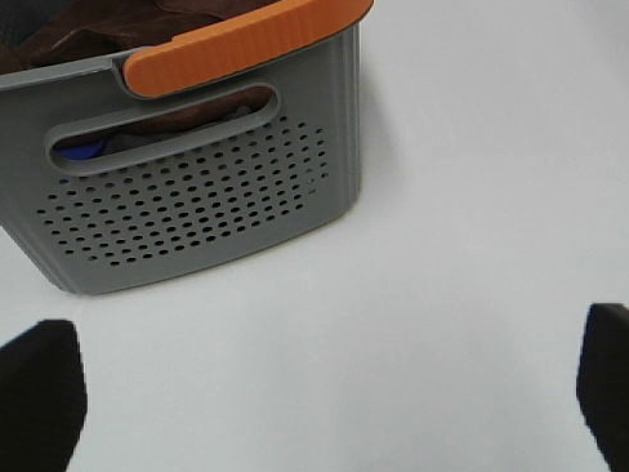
- depth from camera for the surface at column 313, row 81
(Unit: inches) Digits only.
= 13.5
- Report the depth value at the surface at column 543, row 167. (Unit: inches) Digits only.
= 18.6
- what's the real distance the surface at column 263, row 181 to the surface at column 258, row 304
(Unit: inches) Digits only.
= 3.5
- Distance of the grey basket near column 201, row 194 from the lens (inches)? Digits only.
= 14.9
